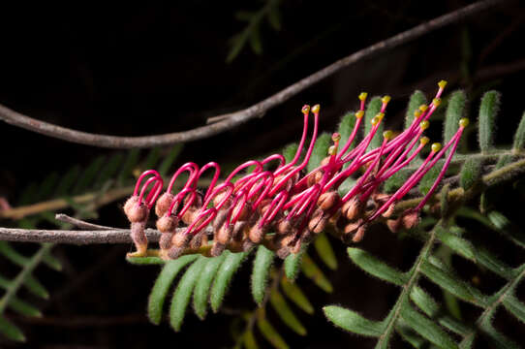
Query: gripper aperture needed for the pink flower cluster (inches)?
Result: Roughly 0.9 in.
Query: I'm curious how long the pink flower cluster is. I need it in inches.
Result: Roughly 2.2 in.
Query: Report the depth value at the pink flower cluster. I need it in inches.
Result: Roughly 5.6 in.
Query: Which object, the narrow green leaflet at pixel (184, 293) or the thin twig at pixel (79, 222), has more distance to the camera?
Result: The narrow green leaflet.
